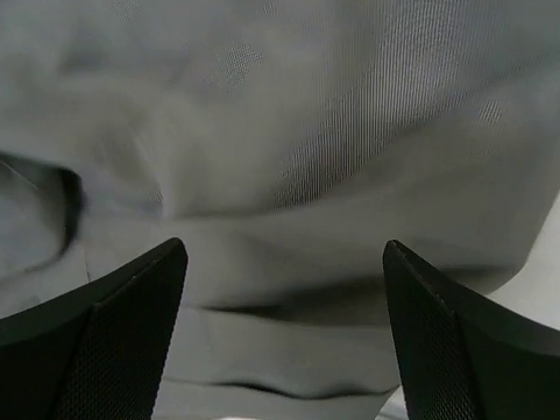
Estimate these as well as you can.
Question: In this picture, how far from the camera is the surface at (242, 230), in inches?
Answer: 7.7

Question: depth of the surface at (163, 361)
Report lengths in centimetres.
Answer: 13.2

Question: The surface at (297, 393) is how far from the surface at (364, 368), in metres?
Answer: 0.038

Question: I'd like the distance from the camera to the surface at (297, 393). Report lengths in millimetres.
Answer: 227

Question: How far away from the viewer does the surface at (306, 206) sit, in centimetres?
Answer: 18.3

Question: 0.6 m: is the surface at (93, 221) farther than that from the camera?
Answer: no

